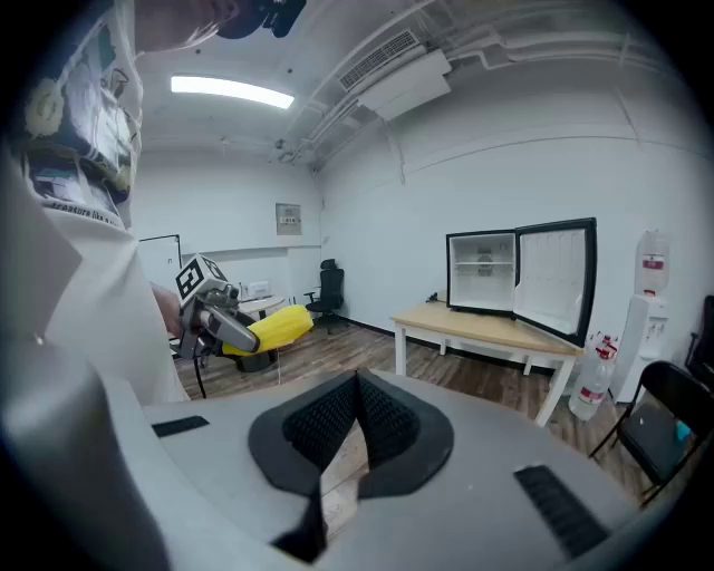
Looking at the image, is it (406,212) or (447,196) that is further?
(406,212)

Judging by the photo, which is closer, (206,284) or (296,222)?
(206,284)

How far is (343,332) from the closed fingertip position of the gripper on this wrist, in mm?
2615

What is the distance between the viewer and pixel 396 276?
2.156m

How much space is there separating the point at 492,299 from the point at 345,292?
7.763 feet

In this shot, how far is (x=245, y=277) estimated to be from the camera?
2.383 meters

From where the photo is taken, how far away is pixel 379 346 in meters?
2.120

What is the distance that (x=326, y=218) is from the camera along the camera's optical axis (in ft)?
10.203

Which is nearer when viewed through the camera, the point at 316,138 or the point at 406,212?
the point at 406,212

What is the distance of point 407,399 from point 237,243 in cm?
295.6

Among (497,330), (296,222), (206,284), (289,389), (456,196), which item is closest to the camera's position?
(289,389)

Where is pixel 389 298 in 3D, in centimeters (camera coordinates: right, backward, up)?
(43.6, -229.3, -20.2)

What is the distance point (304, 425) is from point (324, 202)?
3.531 meters

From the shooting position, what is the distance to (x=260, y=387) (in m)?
1.341

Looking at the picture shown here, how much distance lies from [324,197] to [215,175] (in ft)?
6.402

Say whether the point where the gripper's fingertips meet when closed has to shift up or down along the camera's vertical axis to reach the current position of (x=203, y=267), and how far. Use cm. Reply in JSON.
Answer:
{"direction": "up", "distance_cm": 7.9}

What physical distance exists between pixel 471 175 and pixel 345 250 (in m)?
2.094

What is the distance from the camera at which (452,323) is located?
804mm

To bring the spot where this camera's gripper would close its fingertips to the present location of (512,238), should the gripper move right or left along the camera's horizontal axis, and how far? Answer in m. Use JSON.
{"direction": "right", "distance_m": 0.817}

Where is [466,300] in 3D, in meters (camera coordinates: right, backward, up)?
(0.712, -0.994, -0.111)

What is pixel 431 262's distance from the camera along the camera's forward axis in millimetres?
1785

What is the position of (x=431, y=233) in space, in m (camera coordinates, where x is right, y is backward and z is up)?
(0.802, -1.731, 0.552)

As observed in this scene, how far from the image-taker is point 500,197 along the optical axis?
45.37 inches

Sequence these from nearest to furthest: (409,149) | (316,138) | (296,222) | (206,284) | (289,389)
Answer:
(289,389) < (206,284) < (409,149) < (316,138) < (296,222)

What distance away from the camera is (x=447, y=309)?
3.387 ft

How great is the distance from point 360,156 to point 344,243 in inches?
56.46

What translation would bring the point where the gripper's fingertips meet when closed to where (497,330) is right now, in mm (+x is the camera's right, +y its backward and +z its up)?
(660, -542, -168)
